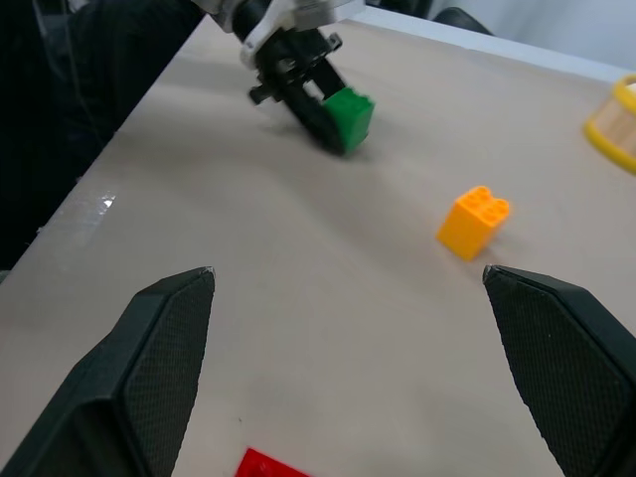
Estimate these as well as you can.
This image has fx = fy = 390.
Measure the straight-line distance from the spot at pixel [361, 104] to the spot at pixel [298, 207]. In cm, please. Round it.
11
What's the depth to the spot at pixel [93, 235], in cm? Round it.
24
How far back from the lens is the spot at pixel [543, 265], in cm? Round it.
30
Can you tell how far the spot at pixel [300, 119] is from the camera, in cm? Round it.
34
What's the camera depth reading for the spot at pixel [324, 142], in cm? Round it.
35
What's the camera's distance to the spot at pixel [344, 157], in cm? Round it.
35
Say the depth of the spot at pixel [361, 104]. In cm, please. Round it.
33
